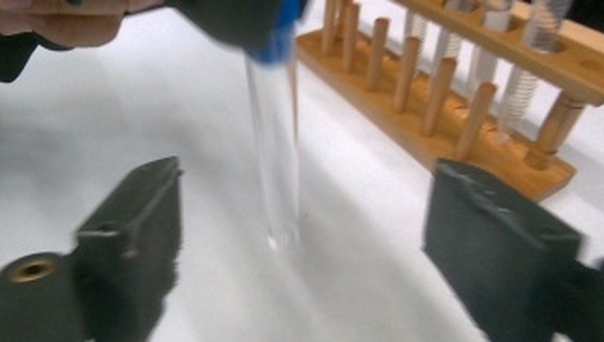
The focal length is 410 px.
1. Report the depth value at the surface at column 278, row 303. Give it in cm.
21.6
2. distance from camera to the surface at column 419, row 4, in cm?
28.2
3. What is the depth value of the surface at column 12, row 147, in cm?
29.4
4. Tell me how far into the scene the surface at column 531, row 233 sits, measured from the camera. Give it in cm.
7.1
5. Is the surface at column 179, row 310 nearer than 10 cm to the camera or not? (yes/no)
no
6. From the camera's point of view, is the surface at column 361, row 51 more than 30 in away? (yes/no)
no
